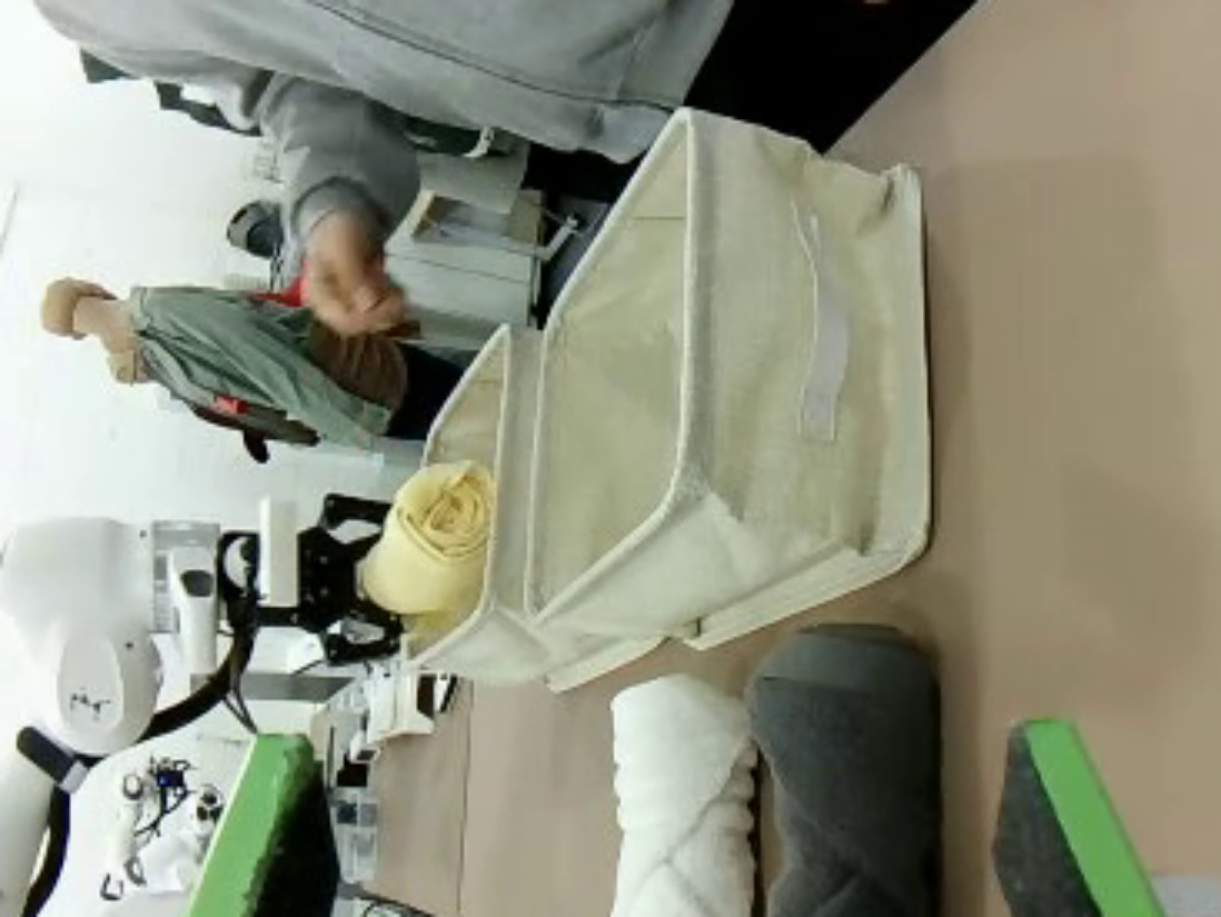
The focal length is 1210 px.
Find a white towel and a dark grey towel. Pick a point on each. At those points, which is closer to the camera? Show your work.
White towel: pixel (688, 871), depth ≈ 61.7 cm
Dark grey towel: pixel (842, 701), depth ≈ 50.8 cm
Comparison: 50.8 < 61.7
Closer: dark grey towel
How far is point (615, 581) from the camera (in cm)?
62.2
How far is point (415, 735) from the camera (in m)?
2.492
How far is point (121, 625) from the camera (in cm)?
82.2
